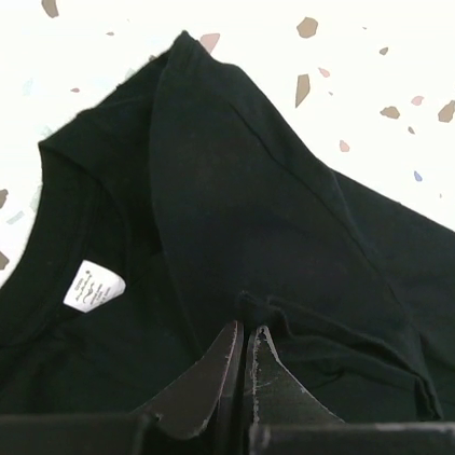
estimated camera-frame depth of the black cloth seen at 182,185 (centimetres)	26.9
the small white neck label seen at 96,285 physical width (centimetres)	2.6
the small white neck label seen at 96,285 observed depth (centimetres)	26.3
